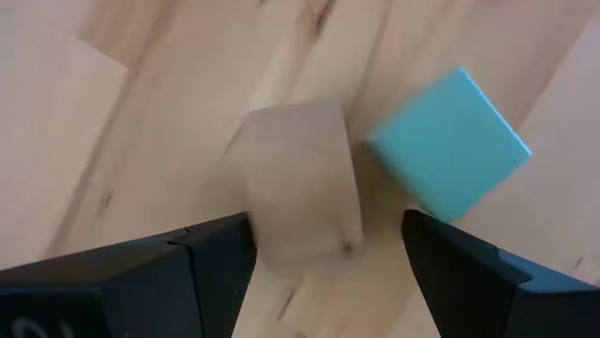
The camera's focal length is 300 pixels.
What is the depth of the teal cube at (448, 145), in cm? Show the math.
Actual span ≈ 2.9 cm
Edge pixels: (403, 185), (494, 107)
Apparent span = √((494 − 403)² + (185 − 107)²) = 120 px
Depth = focal length × actual span ÷ apparent span = 300 × 2.9 ÷ 120 = 7.2 cm
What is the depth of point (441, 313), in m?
0.083
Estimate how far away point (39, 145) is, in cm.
11.3
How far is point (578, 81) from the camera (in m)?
0.100
